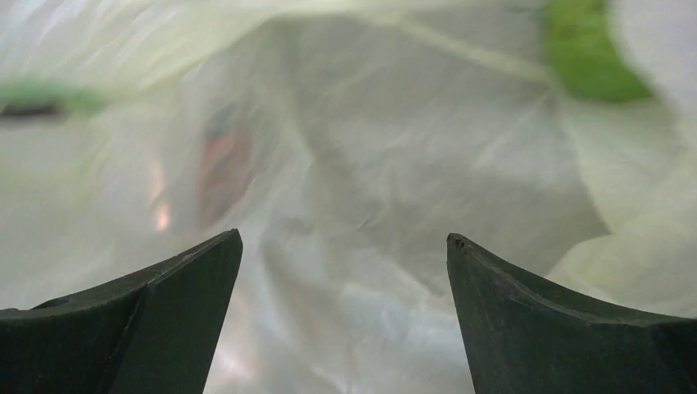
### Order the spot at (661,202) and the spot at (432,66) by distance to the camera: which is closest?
The spot at (661,202)

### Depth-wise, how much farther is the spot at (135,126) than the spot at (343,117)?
1.8 inches

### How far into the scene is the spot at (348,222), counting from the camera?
8.7 inches

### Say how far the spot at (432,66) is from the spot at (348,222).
4.3 inches

